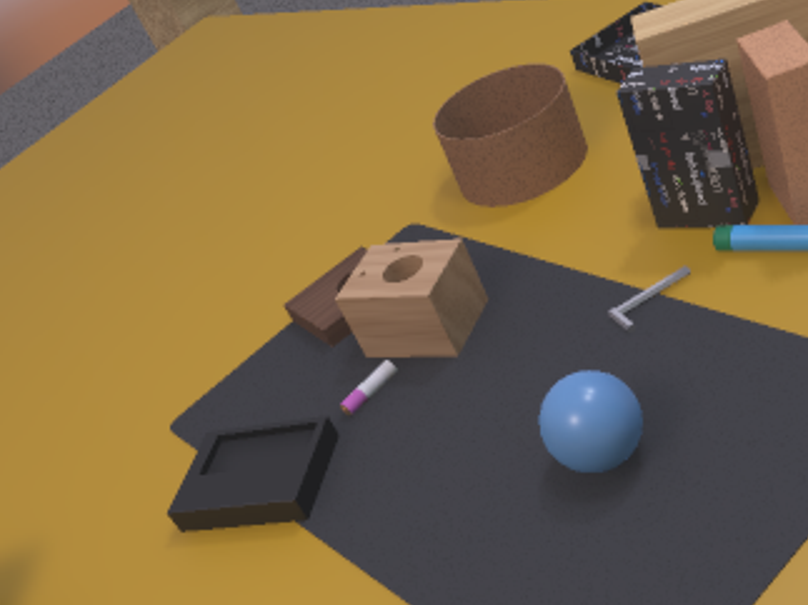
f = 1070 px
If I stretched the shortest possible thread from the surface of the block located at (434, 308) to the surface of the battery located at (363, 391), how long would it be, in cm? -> 1.3 centimeters
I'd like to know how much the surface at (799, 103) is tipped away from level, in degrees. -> 90°
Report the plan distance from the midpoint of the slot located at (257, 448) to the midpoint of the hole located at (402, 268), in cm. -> 14.5 centimeters
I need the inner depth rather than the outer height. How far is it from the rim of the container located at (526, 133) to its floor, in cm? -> 5.9 centimeters
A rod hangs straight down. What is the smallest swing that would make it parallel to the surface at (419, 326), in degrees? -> 0°
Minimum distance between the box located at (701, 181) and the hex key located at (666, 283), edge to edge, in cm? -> 4.5 centimeters
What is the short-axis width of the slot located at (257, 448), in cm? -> 3.5 centimeters
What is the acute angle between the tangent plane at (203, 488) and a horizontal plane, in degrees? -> 2°
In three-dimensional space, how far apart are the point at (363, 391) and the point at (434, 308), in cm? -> 7.2 centimeters
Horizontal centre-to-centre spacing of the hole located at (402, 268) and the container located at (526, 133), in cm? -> 19.5 centimeters
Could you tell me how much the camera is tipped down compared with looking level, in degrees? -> 32°
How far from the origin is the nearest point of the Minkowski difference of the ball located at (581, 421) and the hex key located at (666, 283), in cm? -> 7.6 centimeters
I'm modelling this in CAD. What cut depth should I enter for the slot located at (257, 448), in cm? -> 0.6 centimeters
